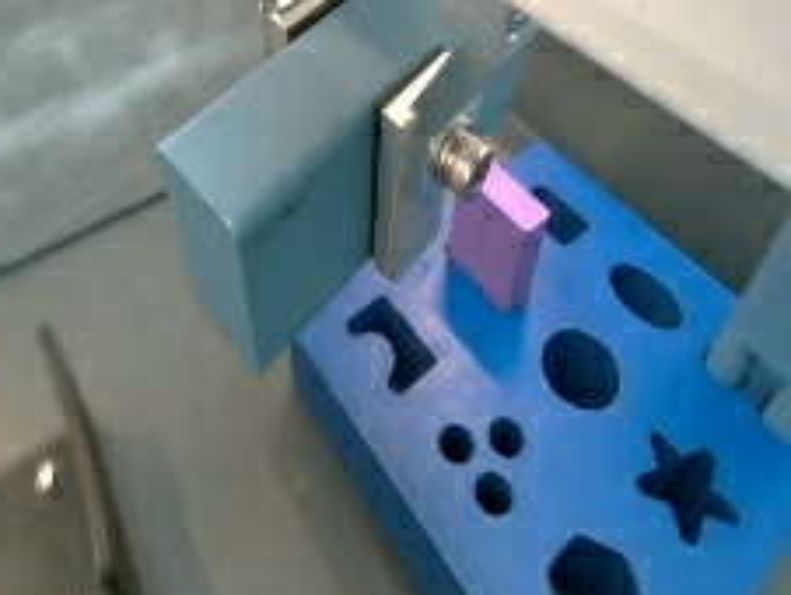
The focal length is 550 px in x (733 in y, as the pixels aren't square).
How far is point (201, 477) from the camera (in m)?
0.332
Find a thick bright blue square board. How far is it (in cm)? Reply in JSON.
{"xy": [582, 439], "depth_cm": 28.3}
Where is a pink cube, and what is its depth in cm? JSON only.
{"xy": [498, 236], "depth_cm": 30.8}
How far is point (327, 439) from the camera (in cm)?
34.2
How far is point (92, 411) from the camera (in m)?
0.358
